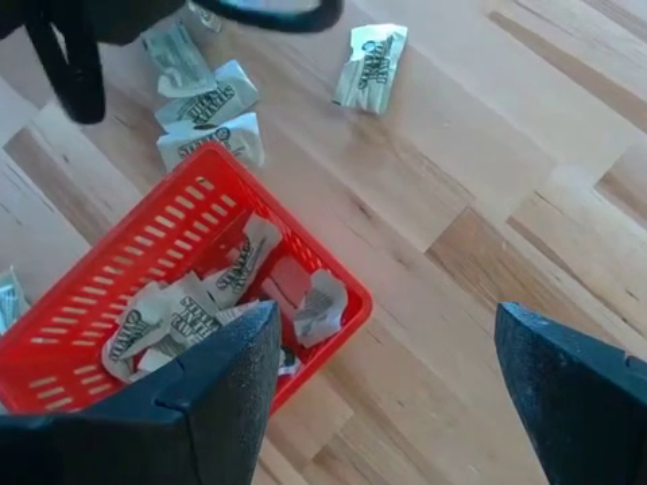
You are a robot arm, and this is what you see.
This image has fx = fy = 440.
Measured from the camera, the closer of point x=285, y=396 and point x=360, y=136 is point x=285, y=396.
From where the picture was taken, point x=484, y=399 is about 22.3 cm away.
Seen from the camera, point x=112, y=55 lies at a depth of 29.8 cm.
